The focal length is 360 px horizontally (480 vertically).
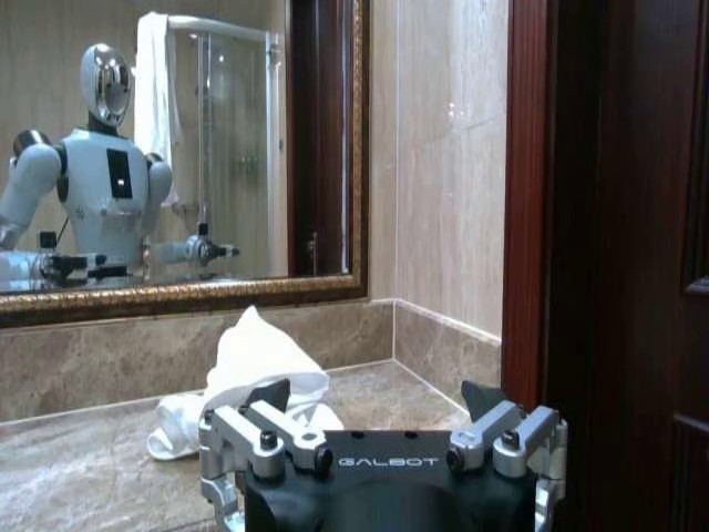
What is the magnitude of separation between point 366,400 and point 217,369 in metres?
0.287

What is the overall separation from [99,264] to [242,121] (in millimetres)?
1410

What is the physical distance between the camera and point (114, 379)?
0.667 meters

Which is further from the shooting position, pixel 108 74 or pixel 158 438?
pixel 108 74

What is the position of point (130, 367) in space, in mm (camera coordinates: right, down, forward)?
(-424, 137, 676)

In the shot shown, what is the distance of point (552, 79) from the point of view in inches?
19.62

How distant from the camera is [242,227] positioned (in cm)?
256.3

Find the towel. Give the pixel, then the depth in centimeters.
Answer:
(252, 359), 55.2 centimeters

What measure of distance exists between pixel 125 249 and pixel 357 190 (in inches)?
35.75

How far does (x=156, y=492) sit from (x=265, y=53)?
2.197 metres

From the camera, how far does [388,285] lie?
2.960ft

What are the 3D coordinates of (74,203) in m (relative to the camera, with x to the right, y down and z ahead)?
(-0.901, -0.160, 1.155)

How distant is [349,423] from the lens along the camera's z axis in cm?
62.0

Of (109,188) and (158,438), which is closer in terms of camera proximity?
(158,438)

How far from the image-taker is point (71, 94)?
2.097 metres

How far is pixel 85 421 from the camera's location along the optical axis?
61.9 cm

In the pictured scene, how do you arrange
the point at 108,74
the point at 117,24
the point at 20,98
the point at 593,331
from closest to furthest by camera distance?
the point at 593,331 → the point at 108,74 → the point at 20,98 → the point at 117,24

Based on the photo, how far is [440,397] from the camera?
0.710 meters
